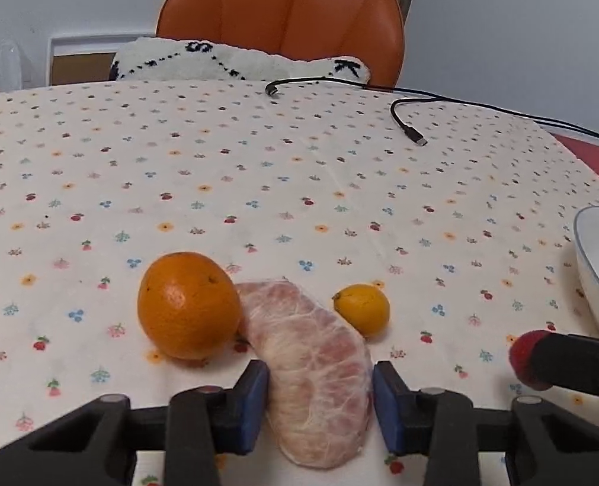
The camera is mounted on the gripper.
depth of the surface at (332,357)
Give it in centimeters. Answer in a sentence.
The depth of the surface at (332,357) is 15.2 centimeters.
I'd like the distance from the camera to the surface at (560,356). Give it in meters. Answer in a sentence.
From the viewpoint of this photo, the surface at (560,356) is 0.123 meters away.
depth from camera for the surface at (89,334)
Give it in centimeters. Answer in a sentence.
The distance from the camera to the surface at (89,334) is 16.9 centimeters.
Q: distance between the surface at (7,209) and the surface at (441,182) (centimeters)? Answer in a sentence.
The distance from the surface at (7,209) to the surface at (441,182) is 31.0 centimeters.
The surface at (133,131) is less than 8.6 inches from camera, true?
no
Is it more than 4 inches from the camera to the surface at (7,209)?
yes
